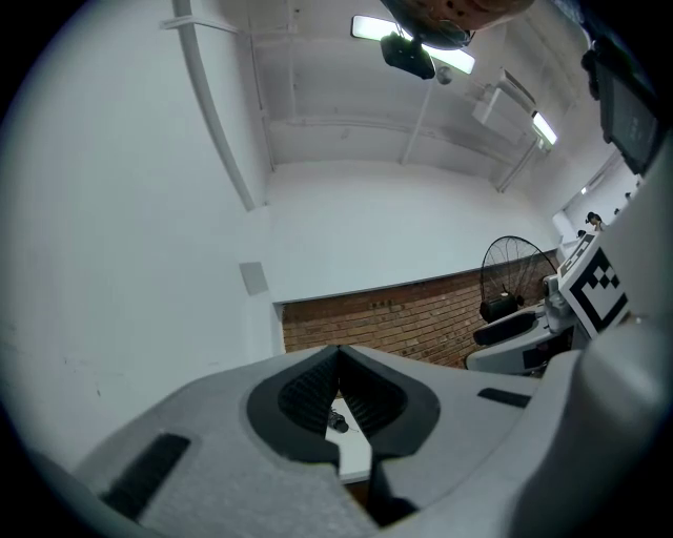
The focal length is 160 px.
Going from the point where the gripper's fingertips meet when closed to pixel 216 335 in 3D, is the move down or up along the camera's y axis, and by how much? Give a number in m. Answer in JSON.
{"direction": "down", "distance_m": 0.253}

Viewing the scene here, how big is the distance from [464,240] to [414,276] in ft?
2.84

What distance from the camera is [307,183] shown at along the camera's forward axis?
5.188 feet

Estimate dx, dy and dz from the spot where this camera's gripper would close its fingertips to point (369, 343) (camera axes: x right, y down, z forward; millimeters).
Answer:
(237, 515, 1011)

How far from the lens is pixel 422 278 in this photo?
121.3 centimetres

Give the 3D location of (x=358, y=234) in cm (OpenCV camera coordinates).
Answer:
(17.9, -28.8, 133.3)

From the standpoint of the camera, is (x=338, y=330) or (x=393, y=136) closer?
(x=338, y=330)

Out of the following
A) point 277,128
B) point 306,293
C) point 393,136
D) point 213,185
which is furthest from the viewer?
point 393,136

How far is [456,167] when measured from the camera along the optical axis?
2032 millimetres

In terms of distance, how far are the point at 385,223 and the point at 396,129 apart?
1329mm

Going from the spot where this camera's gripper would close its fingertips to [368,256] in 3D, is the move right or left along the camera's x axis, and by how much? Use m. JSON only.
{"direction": "right", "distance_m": 0.244}

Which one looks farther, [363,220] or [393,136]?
[393,136]

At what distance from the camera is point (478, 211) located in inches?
66.88

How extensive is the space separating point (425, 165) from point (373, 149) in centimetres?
92.4

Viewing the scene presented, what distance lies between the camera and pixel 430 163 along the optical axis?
1.97m

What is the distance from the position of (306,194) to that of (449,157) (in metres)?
2.33

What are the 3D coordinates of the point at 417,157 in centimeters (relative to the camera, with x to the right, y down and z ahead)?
(117.6, -162.5, 188.1)

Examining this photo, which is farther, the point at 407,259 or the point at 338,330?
the point at 407,259

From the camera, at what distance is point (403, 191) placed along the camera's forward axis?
1646 mm

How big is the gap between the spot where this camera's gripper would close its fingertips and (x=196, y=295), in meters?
0.70

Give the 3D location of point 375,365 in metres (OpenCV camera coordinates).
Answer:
(0.021, 0.053, 0.077)

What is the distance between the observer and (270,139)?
4.671 feet

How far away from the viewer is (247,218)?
1.09m

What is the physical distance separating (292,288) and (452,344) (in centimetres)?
142.5

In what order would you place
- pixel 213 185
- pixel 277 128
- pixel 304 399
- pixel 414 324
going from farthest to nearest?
pixel 277 128 > pixel 414 324 > pixel 213 185 > pixel 304 399

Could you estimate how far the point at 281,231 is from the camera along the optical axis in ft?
4.25

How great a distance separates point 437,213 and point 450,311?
1060mm
